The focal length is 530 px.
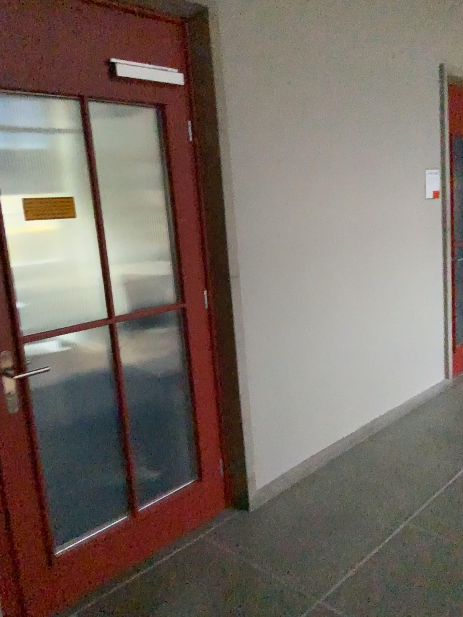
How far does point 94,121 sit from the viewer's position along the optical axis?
6.80 feet

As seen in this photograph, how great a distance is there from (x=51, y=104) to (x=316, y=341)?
1.88m

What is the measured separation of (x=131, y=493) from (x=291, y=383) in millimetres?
1076

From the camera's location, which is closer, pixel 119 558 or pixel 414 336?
pixel 119 558

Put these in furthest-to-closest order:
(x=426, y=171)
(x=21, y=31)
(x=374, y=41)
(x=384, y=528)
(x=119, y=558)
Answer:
(x=426, y=171) → (x=374, y=41) → (x=384, y=528) → (x=119, y=558) → (x=21, y=31)

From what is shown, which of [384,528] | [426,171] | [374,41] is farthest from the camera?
[426,171]

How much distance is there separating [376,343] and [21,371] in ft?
7.89

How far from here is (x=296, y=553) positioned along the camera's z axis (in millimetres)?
2325

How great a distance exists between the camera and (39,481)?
201 centimetres

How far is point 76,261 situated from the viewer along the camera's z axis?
2.10 metres

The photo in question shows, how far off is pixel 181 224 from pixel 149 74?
25.7 inches

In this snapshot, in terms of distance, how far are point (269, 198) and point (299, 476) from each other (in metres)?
1.54

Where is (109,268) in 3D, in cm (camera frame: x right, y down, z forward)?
(-50, -16, 217)

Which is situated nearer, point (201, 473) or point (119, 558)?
point (119, 558)

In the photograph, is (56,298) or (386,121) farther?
(386,121)

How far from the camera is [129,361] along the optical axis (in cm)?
270

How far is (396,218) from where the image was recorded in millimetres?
3661

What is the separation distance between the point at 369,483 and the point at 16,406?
1.88 meters

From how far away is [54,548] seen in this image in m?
2.07

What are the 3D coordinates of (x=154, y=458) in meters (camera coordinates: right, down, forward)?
(-0.43, 0.83, 2.95)

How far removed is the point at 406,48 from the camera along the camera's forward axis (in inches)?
141

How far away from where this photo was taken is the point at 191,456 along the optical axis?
2.59 metres

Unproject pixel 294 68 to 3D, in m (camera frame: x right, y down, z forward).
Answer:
(0.33, -1.27, 2.80)
